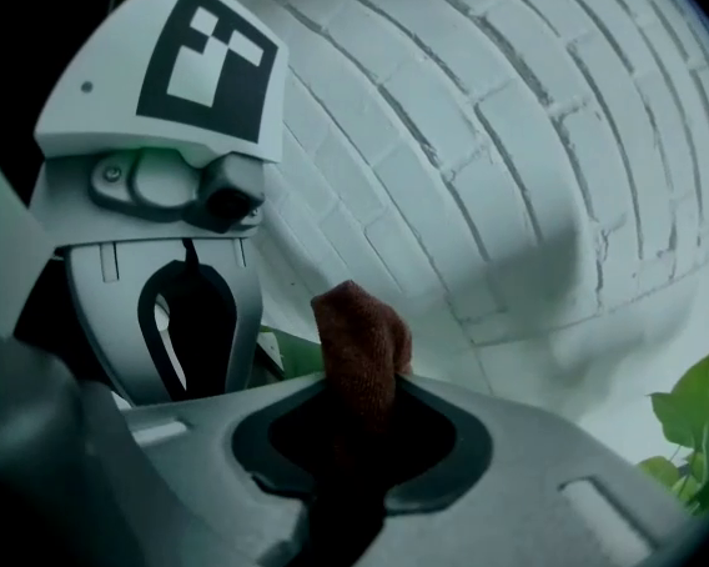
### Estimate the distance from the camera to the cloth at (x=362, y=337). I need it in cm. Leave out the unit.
9.2

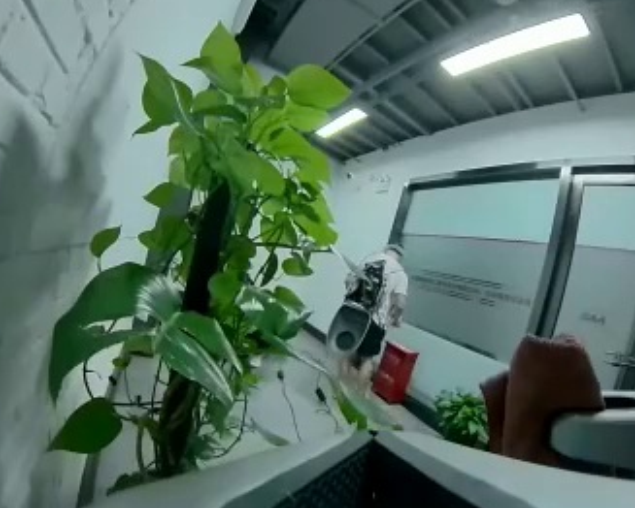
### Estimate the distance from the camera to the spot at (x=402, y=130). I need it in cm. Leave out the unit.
397.5

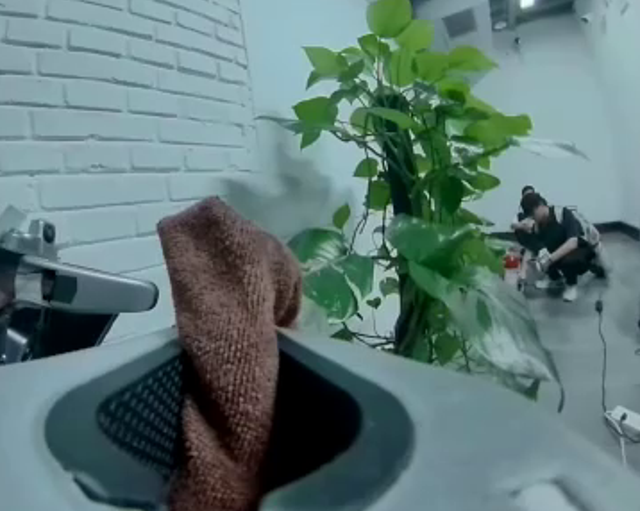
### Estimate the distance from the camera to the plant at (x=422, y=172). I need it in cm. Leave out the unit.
72.3

